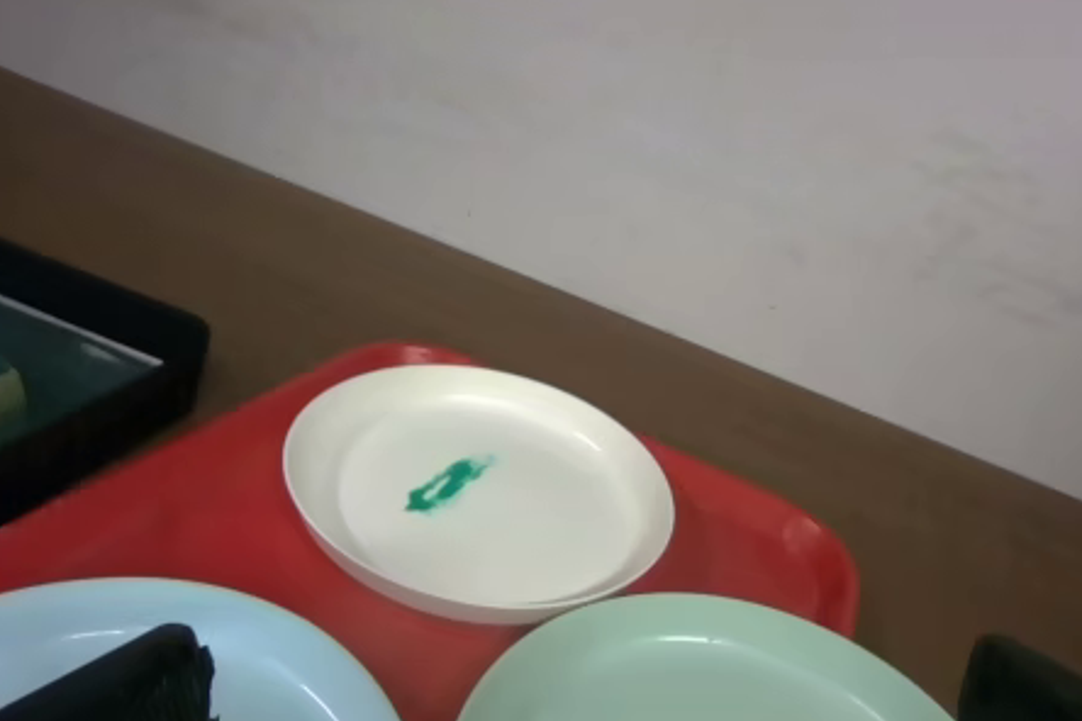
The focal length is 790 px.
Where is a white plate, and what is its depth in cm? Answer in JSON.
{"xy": [481, 493], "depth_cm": 39.7}
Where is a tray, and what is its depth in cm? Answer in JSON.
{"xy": [188, 517], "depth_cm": 33.4}
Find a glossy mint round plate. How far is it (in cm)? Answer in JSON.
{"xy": [676, 707], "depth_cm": 30.5}
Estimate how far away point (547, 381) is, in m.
0.527
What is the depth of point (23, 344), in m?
0.400
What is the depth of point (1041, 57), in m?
0.489
